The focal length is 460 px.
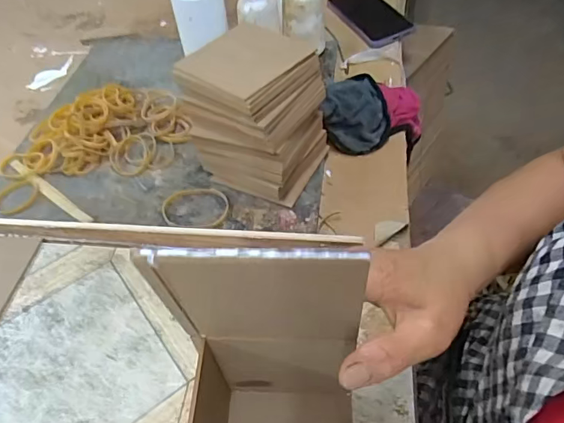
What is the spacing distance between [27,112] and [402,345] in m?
0.636

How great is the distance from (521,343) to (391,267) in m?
0.086

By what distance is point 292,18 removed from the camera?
64.1 centimetres

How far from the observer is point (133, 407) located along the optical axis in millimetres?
381

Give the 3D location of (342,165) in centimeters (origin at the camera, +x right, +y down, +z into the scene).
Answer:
(7.2, -5.5, 54.9)

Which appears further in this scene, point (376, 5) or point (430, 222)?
point (430, 222)

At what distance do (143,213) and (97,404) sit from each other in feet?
0.660

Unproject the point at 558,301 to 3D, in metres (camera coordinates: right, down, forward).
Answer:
(0.145, 0.047, 0.242)

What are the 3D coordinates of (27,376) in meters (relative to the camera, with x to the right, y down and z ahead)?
(-0.222, 0.144, 0.403)

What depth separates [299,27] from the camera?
0.649 metres

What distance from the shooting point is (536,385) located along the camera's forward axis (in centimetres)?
22.4

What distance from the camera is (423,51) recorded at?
0.796 m

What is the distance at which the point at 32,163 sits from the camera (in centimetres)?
56.4

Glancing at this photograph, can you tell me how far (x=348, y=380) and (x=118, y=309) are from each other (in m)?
0.273

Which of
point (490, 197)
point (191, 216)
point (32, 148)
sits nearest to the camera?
point (490, 197)

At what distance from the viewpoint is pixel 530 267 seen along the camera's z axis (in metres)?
0.290

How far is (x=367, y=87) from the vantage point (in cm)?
56.1

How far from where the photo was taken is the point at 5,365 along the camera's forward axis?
41.2cm

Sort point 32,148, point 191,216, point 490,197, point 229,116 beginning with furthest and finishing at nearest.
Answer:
point 32,148
point 191,216
point 229,116
point 490,197

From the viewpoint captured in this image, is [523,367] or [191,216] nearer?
[523,367]

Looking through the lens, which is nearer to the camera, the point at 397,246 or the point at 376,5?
the point at 397,246

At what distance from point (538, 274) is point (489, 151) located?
136.6 centimetres

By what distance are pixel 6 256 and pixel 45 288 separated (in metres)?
0.073
